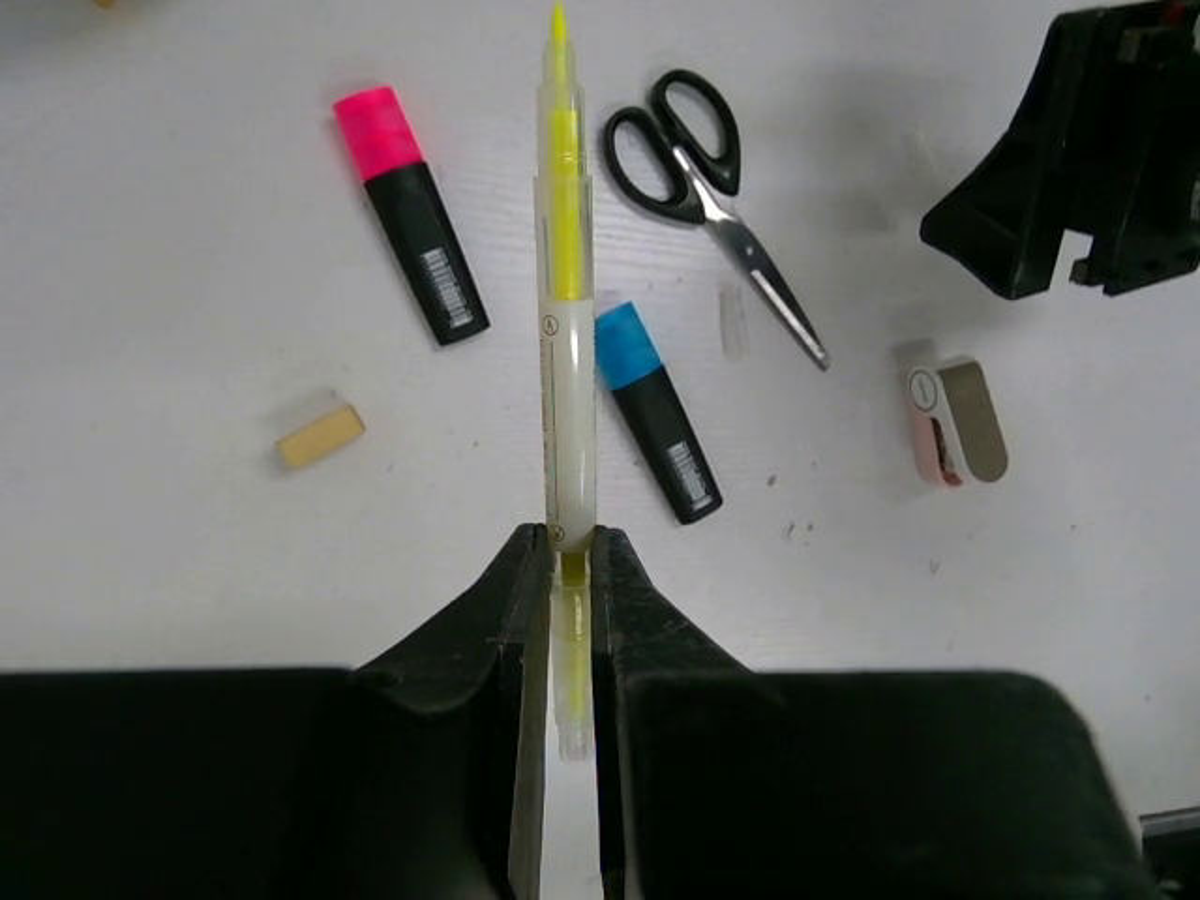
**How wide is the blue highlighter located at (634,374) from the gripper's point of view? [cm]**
2.5 cm or so.

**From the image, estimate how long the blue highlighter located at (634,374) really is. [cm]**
Around 10.2 cm, longest side.

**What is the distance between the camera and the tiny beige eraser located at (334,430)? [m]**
0.290 m from the camera.

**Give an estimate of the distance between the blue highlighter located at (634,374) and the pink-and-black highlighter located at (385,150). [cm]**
Somewhere around 13.6 cm.

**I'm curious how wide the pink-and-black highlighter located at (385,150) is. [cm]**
I'd estimate 2.6 cm.

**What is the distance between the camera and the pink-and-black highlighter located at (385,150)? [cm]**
Estimated at 29.1 cm.

